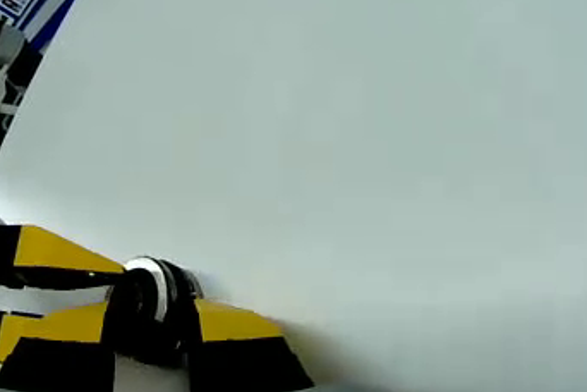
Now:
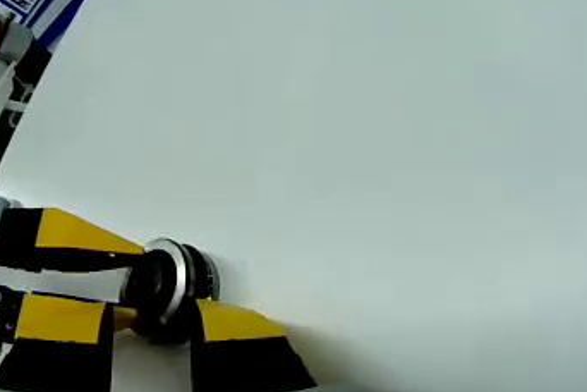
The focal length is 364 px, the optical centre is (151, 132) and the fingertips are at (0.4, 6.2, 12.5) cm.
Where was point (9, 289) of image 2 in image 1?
out of view
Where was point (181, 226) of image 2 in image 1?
[160, 242]
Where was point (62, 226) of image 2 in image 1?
[40, 243]
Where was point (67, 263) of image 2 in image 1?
[48, 281]
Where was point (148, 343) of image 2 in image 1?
[134, 360]
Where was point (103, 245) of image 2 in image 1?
[82, 263]
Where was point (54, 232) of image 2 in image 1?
[32, 251]
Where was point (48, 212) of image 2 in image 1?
[27, 229]
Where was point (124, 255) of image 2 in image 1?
[104, 274]
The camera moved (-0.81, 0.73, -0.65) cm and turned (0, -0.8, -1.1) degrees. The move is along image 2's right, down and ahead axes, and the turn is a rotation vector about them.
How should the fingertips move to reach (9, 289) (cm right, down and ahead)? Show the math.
Same point in image 1: out of view, so can't triangulate
Depth by eye ≈ 13.1 cm
Right of the camera ≈ -5.8 cm
Down from the camera ≈ 6.4 cm
Offset = (right, down, depth) - fingertips = (-5.8, 6.4, 13.1) - (0.4, 6.2, 12.5) = (-6.2, 0.2, 0.6) cm
Would the fingertips close on that exact spot? no
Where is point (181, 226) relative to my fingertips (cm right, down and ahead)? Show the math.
Same point in image 1: (160, 242)
Lens distortion: too large to triangulate
Depth by eye ≈ 17.0 cm
Right of the camera = (x - centre x) · depth / focal length = (181 - 151) · 17.0 / 364 = 1.4 cm
Down from the camera = (y - centre y) · depth / focal length = (226 - 132) · 17.0 / 364 = 4.4 cm
Offset = (right, down, depth) - fingertips = (1.4, 4.4, 17.0) - (0.4, 6.2, 12.5) = (1.0, -1.8, 4.5) cm
Would the fingertips close on that exact spot? no
